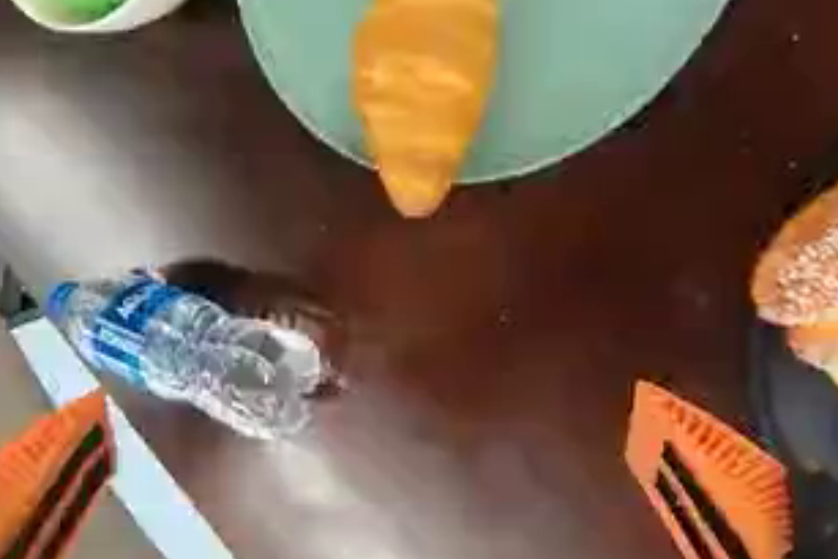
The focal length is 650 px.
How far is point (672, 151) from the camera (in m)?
0.287
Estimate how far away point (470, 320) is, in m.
0.341
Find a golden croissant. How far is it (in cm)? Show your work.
Position in the image: (427, 39)
Opposite edges: (355, 49), (496, 60)
Span in the image = sqrt((496 - 355)**2 + (60 - 49)**2) = 141 px
Actual span ~ 6.3 cm
Distance from the camera = focal length * actual span / span in the image = 650 * 6.3 / 141 = 29.0 cm
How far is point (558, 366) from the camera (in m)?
0.323
